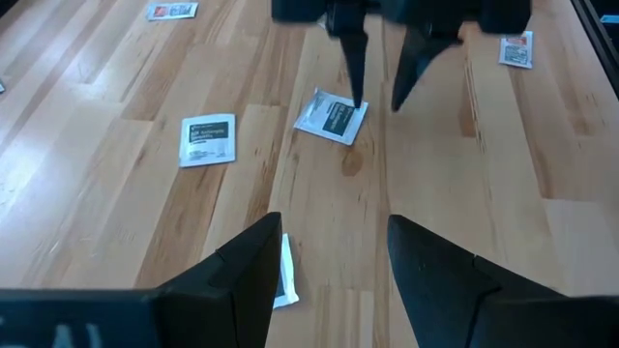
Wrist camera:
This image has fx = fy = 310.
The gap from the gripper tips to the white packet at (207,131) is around 230 mm.
